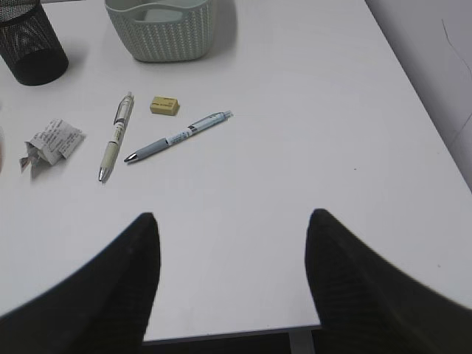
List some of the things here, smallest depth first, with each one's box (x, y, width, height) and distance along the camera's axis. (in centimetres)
1. pen: [124, 111, 109, 51]; 44.0 cm
2. small yellow block: [150, 97, 29, 19]; 46.4 cm
3. pen: [99, 92, 35, 91]; 47.0 cm
4. black mesh pen holder: [0, 0, 69, 86]; 47.7 cm
5. gray plastic basket: [105, 0, 112, 62]; 48.1 cm

